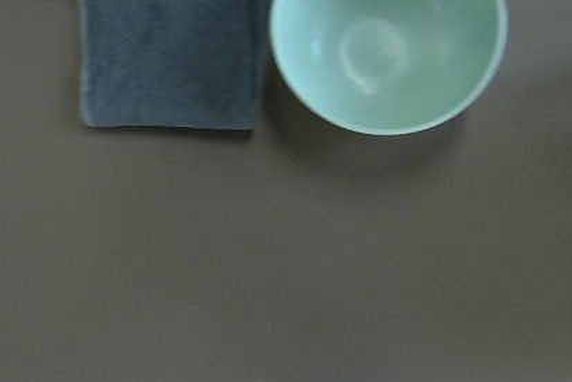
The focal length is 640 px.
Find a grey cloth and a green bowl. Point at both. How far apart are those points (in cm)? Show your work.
Grey cloth: pixel (169, 39), depth ≈ 44.8 cm
Green bowl: pixel (388, 23), depth ≈ 42.5 cm
Difference across the image ≈ 14.7 cm
Depth difference = 44.8 - 42.5 = 2.3 cm
Straight-line distance = sqrt(difference across the image^2 + depth difference^2) = sqrt(14.7^2 + 2.3^2) = 14.9 cm
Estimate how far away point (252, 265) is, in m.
0.43
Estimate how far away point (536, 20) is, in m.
0.42
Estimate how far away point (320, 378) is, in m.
0.42
